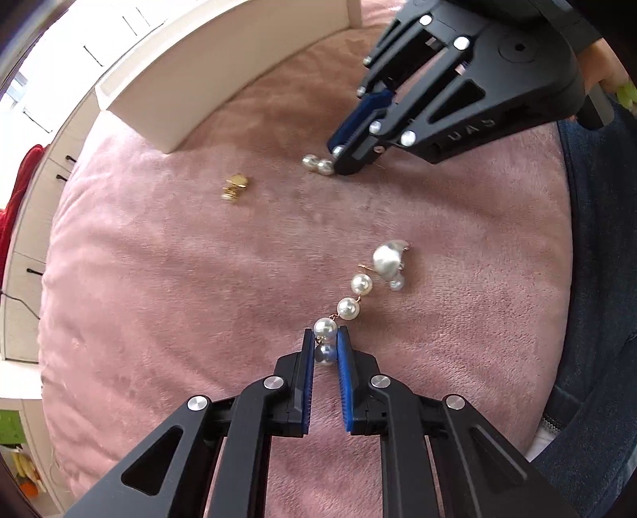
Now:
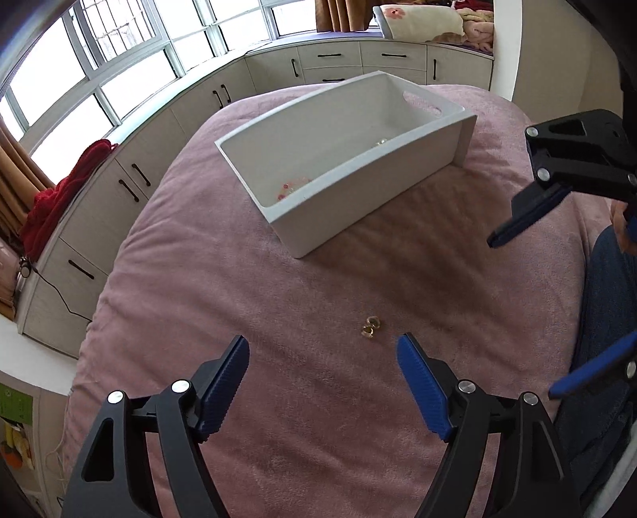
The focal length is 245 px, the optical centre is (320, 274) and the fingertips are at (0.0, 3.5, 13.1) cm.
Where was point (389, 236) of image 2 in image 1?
[265, 96]
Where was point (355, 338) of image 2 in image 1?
[218, 208]
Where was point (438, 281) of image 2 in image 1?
[324, 118]
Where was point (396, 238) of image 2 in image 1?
[273, 95]
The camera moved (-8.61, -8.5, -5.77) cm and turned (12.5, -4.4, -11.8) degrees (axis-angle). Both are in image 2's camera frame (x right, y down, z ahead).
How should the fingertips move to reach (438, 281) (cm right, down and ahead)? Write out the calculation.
In image 1: (324, 118)
Lens distortion: too large to triangulate
Depth by eye ≈ 23.7 cm
Right of the camera ≈ 12.5 cm
Down from the camera ≈ 0.7 cm
Offset = (right, down, depth) - fingertips = (12.5, 0.7, 23.7) - (0.0, 3.5, 13.1) = (12.5, -2.8, 10.6) cm
Between the fingers? no
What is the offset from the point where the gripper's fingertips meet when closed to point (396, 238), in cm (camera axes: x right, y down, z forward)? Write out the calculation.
In image 1: (273, 95)
Lens distortion: too large to triangulate
Depth by eye ≈ 26.8 cm
Right of the camera ≈ 8.7 cm
Down from the camera ≈ -4.2 cm
Offset = (right, down, depth) - fingertips = (8.7, -4.2, 26.8) - (0.0, 3.5, 13.1) = (8.7, -7.7, 13.7) cm
Between the fingers? no
